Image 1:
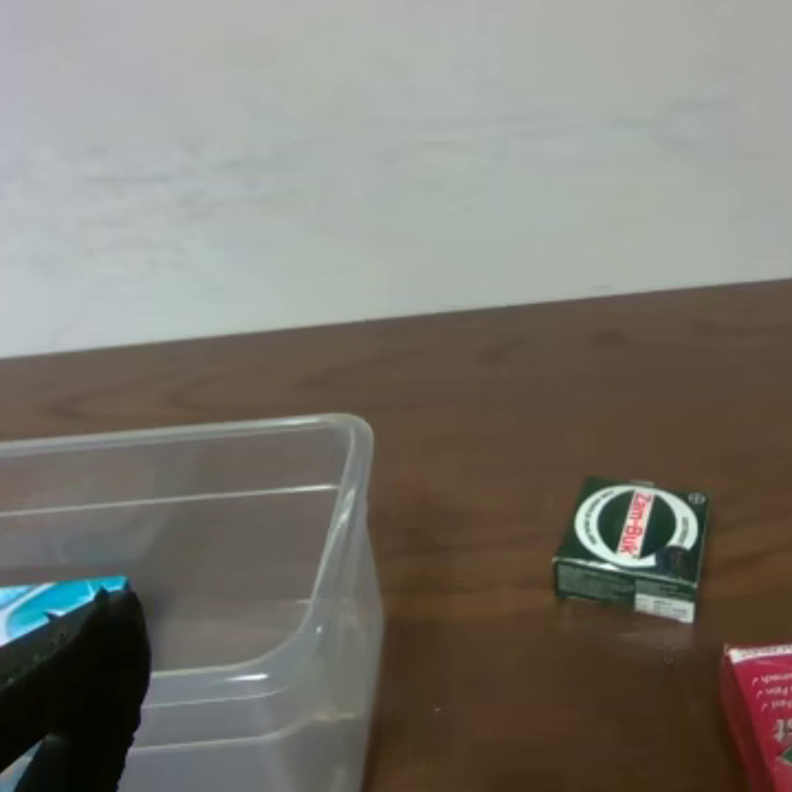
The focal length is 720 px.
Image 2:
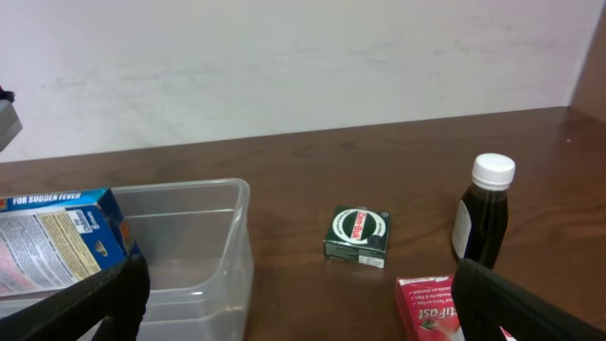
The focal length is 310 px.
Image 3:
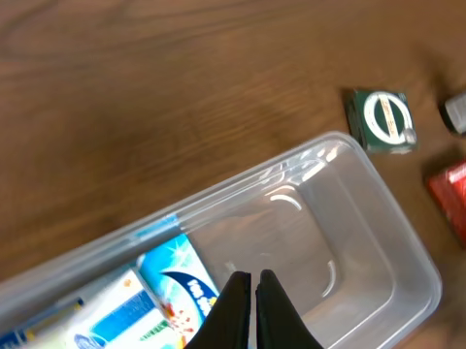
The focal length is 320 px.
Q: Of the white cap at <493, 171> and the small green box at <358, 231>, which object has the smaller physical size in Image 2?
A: The white cap.
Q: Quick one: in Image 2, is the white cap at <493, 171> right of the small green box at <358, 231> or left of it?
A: Right.
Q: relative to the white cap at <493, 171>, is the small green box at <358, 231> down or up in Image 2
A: Down.
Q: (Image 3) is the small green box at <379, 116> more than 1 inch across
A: Yes.
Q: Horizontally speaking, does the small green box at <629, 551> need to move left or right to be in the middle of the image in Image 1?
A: Left.
